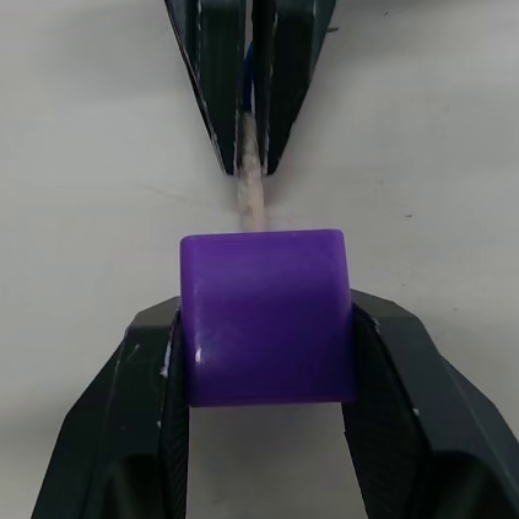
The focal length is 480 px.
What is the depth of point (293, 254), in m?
0.08
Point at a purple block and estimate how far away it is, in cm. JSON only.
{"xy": [266, 306], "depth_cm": 7.9}
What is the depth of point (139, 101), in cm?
11.8
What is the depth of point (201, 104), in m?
0.10
